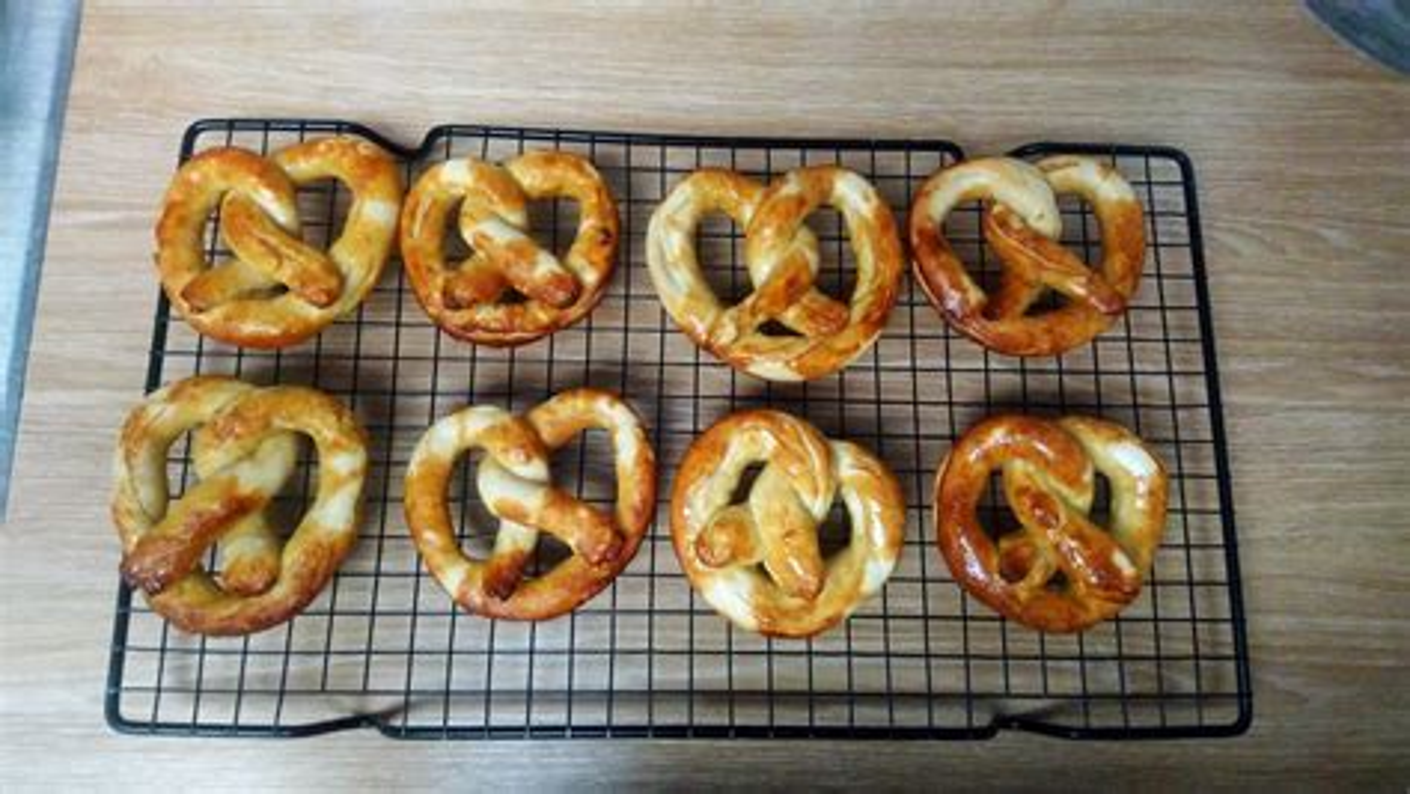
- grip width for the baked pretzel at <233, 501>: 9 centimetres
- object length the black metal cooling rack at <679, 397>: 40 centimetres
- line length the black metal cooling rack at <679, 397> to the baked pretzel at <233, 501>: 16 centimetres
